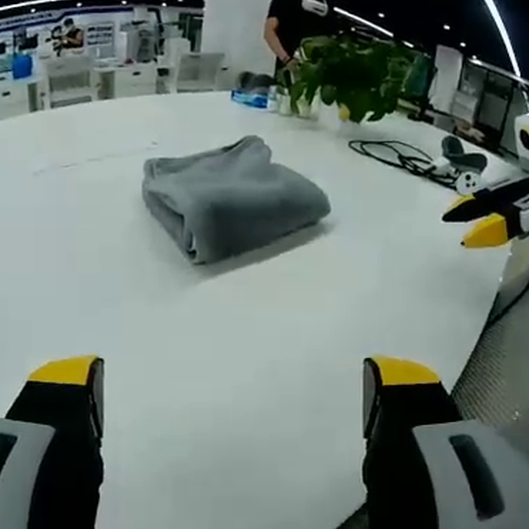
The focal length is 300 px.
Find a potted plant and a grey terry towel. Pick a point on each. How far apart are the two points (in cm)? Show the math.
Potted plant: at (357, 73), depth ≈ 67.0 cm
Grey terry towel: at (223, 201), depth ≈ 28.3 cm
Gap across the image ≈ 47.6 cm
Depth gap = 67.0 - 28.3 = 38.7 cm
Straight-line distance = √(gap across the image² + depth gap²) = √(47.6² + 38.7²) = 61.3 cm
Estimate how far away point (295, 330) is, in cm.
23.1
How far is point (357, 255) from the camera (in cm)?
32.7
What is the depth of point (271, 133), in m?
0.70
